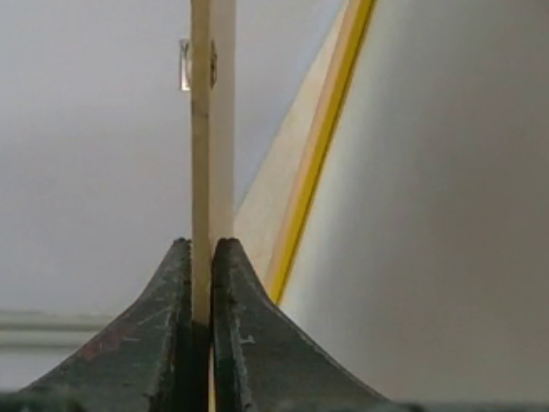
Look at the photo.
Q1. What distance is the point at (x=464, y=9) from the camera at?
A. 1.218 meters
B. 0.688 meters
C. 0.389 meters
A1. C

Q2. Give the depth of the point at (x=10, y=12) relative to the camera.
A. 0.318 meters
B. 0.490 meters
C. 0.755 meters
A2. B

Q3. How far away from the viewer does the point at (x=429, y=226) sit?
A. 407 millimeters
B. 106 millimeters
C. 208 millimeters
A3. A

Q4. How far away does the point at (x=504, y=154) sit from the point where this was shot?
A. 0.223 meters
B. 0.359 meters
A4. B

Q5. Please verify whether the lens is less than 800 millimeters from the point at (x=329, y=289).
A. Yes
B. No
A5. A

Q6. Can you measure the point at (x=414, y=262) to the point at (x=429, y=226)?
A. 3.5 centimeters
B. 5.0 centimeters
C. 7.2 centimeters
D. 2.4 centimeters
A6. D

